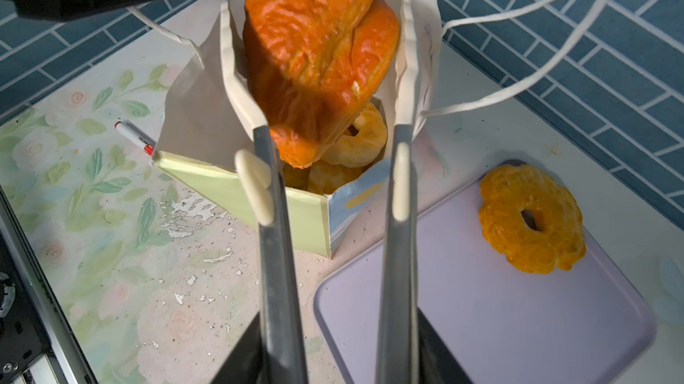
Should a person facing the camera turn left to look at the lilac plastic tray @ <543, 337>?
yes
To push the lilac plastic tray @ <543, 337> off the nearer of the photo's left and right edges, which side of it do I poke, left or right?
left
